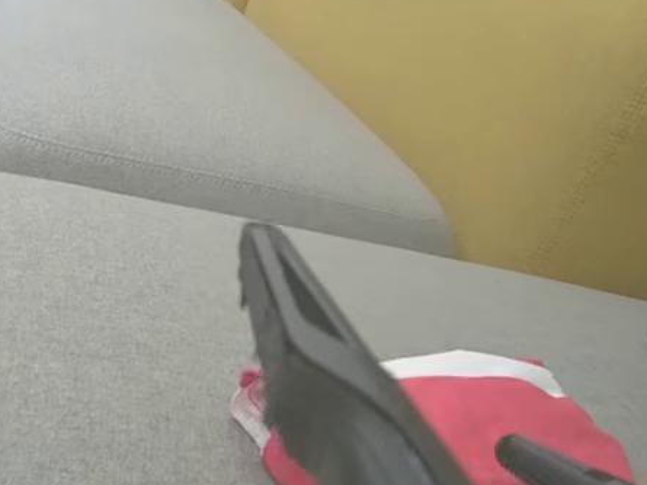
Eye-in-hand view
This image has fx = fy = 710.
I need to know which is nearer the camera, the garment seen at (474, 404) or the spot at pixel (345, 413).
spot at pixel (345, 413)
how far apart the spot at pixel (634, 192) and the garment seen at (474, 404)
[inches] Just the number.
21.8
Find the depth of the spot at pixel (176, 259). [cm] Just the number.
43.6
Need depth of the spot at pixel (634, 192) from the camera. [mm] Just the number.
816
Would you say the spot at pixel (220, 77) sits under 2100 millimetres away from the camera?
yes
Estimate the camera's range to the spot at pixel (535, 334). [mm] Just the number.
536
